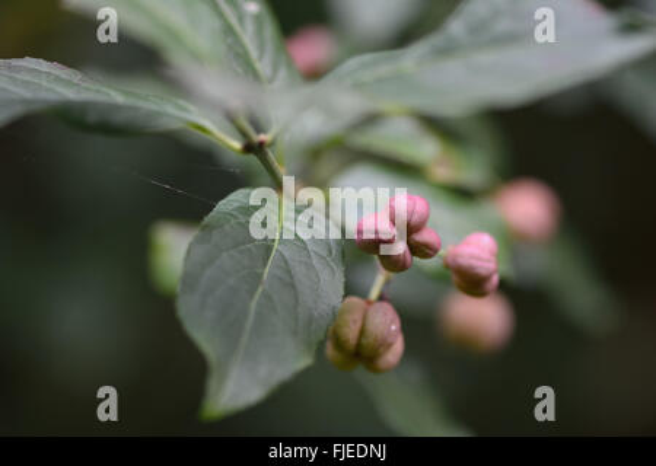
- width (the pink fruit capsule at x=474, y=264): 10 mm
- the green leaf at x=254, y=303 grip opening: 29 mm
